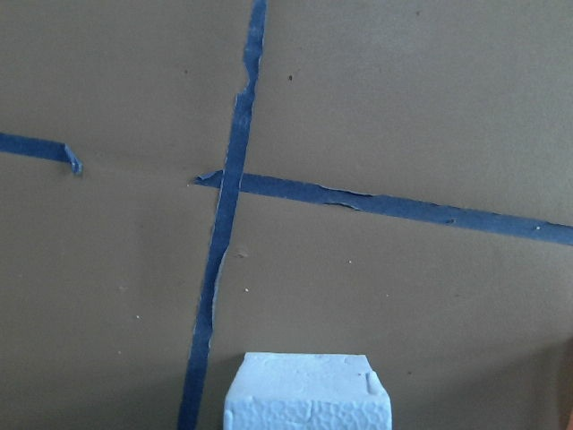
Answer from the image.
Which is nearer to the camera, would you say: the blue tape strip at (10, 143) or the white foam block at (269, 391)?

The white foam block.

